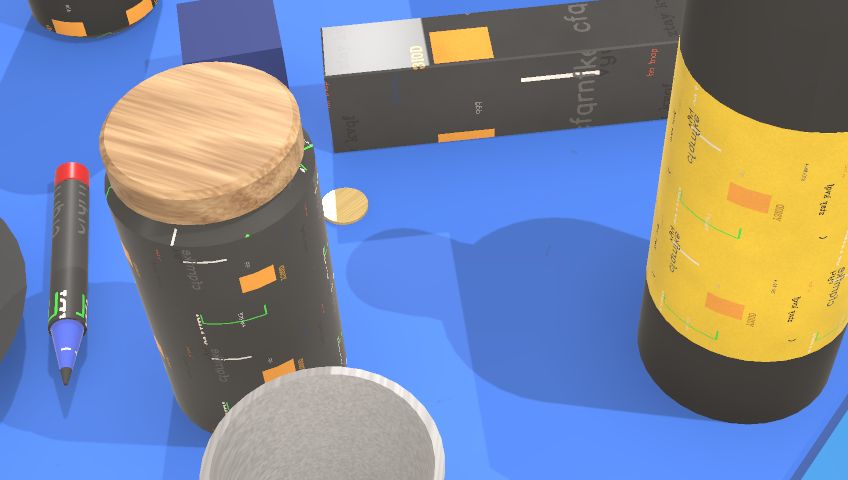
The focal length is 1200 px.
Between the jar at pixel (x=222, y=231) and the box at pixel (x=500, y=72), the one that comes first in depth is the jar.
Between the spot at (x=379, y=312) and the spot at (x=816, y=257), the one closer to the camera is the spot at (x=816, y=257).
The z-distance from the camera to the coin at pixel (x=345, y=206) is 21.1 inches.
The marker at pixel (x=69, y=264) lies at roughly 19.8 inches from the camera.
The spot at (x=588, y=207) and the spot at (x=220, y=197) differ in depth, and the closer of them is the spot at (x=220, y=197).
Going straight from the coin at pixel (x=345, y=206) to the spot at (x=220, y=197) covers 7.0 inches.
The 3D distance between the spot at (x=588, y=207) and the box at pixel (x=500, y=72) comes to 2.8 inches.
